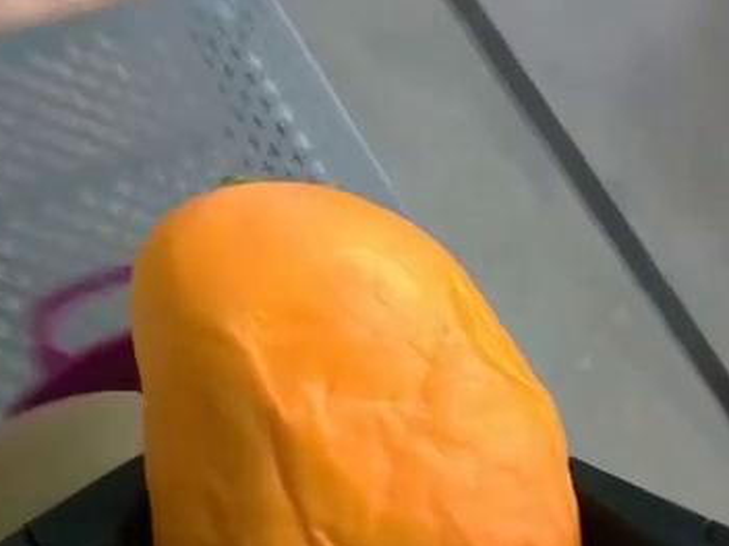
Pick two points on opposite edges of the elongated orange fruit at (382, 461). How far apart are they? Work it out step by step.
True size ≈ 5.0 cm
Endpoints: (145, 476), (566, 450)
Size in the image = √((566 − 145)² + (476 − 450)²) = 422 px
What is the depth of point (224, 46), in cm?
32.8
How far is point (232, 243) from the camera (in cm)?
8.1
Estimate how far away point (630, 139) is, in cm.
173.5
